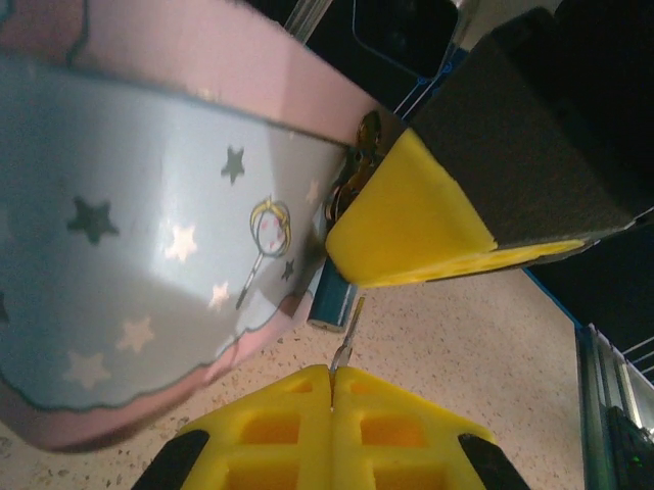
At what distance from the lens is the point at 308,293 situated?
11.6 centimetres

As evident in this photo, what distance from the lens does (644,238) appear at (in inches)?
22.22

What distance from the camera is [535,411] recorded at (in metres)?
0.34

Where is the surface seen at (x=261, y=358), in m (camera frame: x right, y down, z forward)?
(-0.034, 0.059, 0.204)

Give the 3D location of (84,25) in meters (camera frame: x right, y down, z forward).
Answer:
(-0.028, -0.025, 0.045)

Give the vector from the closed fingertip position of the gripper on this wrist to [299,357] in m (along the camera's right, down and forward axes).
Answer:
(-0.016, 0.029, 0.127)

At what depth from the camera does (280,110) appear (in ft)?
0.24

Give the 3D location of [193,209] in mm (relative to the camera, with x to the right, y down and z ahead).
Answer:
(-22, -6, 65)

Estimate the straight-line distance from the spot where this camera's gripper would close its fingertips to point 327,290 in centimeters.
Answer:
2.5

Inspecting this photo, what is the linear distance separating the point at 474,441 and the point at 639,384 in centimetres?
68.1

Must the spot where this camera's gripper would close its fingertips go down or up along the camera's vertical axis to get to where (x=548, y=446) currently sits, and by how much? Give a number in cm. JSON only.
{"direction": "down", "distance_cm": 12.6}

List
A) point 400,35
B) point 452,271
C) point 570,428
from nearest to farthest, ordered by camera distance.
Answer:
1. point 452,271
2. point 400,35
3. point 570,428

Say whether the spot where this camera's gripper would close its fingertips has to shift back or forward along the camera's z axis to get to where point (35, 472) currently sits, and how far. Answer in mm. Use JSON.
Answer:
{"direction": "forward", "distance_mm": 31}

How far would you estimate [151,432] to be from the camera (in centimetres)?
15.1

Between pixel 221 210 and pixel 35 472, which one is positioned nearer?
pixel 221 210

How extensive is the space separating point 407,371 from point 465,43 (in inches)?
7.91

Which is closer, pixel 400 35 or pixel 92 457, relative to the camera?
pixel 92 457

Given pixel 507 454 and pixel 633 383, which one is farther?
pixel 633 383

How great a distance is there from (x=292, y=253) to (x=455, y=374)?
0.25 meters

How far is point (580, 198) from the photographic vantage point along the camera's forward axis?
0.09m

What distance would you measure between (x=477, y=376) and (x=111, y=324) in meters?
0.32

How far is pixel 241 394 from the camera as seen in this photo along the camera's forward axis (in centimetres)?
18.4

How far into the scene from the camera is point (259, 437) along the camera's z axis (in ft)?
0.24

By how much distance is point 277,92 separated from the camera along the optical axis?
0.07 m

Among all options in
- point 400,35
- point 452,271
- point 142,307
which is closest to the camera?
point 142,307

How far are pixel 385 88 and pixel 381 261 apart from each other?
27.29 inches
